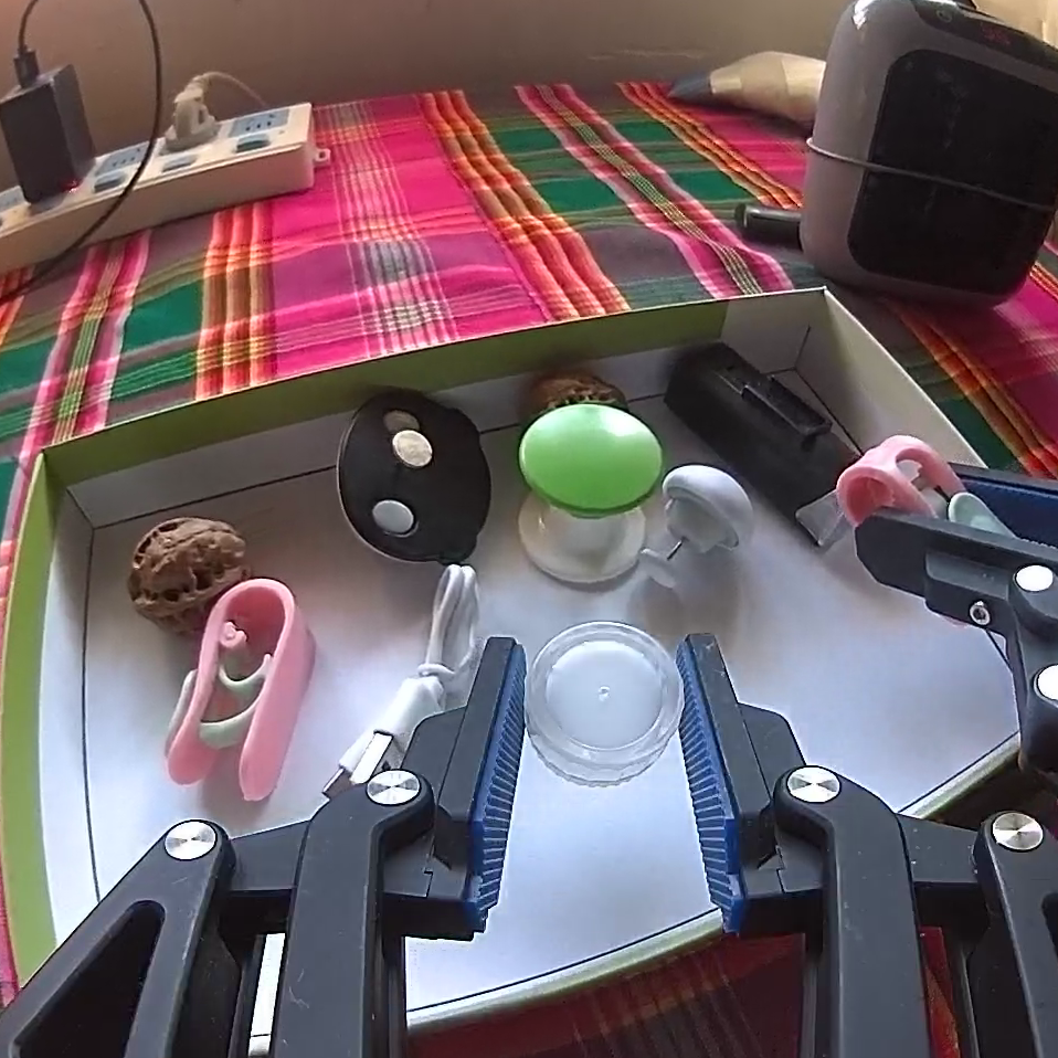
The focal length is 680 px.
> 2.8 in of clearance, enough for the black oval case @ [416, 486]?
yep
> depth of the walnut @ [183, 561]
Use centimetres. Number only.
13
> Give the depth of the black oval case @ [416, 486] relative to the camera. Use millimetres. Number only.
157
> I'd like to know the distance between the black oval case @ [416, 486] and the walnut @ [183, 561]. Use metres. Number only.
0.06
